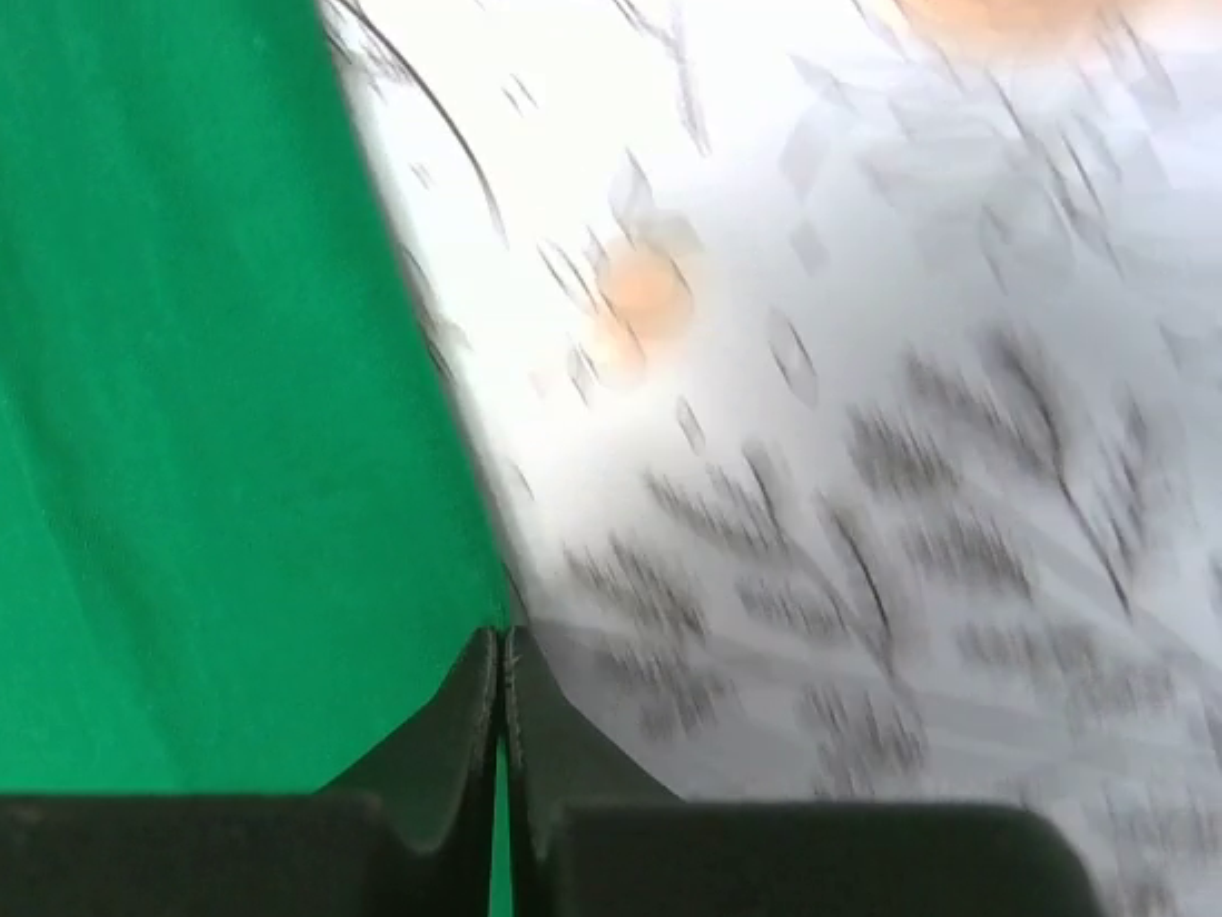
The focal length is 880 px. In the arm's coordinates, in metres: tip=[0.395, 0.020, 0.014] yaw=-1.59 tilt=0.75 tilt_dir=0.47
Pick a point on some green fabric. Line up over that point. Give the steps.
Green fabric: pixel (150, 459)
Going straight down, the gripper lands at: (509, 644)
Gap right in the image ≈ -0.079 m
Gap up in the image ≈ 0.027 m
Image right, in the arm's axes = (cos(yaw), sin(yaw)) = (cos(-1.59), sin(-1.59)) = (-0.019, -1.000)
Image up, in the arm's axes = (-sin(yaw), cos(yaw)) = (1.000, -0.019)
Move = gap right · image right + gap up · image up = -0.079 · (-0.019, -1.000) + 0.027 · (1.000, -0.019) = (0.029, 0.078) m
Goal = tip + move = (0.395, 0.020) + (0.029, 0.078) = (0.424, 0.098) m
Distance to move = √(0.029² + 0.078²) = 0.083 m
Already lined up (within 0.02 m)? 0.083 ≥ 0.02, so no
